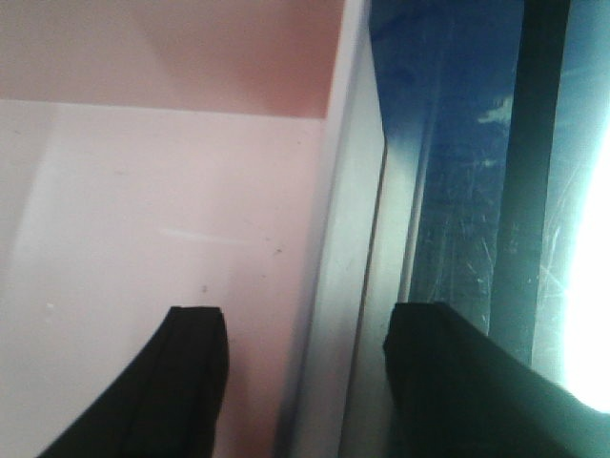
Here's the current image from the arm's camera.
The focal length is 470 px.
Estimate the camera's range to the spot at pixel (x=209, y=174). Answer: about 9 in
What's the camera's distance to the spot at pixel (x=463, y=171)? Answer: about 8 in
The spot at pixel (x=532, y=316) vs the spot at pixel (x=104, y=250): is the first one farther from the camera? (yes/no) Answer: no
